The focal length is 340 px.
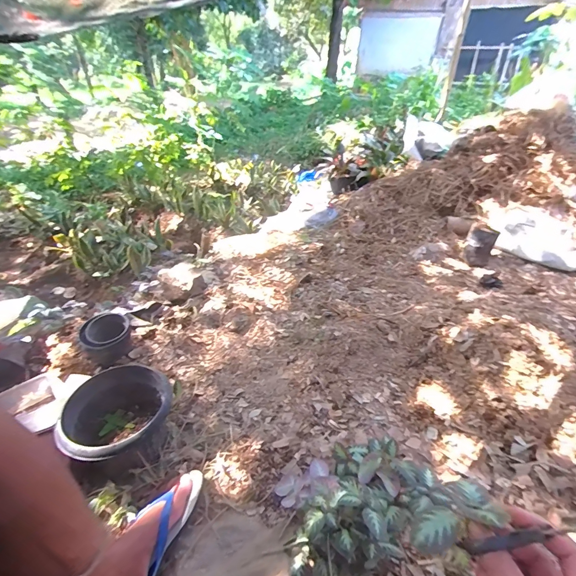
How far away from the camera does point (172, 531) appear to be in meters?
0.689

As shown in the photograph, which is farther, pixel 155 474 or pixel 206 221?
pixel 206 221

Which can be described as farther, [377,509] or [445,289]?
[445,289]

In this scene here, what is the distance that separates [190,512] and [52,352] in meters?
0.882

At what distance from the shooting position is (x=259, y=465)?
2.621ft

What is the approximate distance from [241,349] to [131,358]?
0.366m

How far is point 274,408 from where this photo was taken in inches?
36.14

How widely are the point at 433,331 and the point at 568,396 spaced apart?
0.341 m

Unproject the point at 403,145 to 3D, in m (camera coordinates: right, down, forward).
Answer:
(0.773, -0.950, 2.235)

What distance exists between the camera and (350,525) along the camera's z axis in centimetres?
62.8

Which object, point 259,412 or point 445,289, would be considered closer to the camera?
point 259,412

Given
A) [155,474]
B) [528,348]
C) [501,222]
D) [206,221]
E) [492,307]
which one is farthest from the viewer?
[206,221]

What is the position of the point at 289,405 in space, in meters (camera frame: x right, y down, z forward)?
(0.004, 0.315, 0.916)

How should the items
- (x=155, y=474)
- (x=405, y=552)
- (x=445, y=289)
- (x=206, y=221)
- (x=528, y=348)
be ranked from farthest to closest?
(x=206, y=221) → (x=445, y=289) → (x=528, y=348) → (x=155, y=474) → (x=405, y=552)

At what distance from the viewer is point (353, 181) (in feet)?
7.202

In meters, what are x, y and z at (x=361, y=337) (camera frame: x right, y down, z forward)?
(0.228, 0.154, 1.048)

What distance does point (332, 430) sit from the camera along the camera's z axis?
0.836m

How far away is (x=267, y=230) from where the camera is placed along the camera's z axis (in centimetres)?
203.8

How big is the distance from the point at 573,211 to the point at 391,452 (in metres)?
1.640

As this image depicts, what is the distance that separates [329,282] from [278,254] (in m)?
0.409

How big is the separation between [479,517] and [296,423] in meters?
0.613

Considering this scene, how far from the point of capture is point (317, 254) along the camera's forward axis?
66.30 inches

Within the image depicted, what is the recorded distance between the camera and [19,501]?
36.1cm
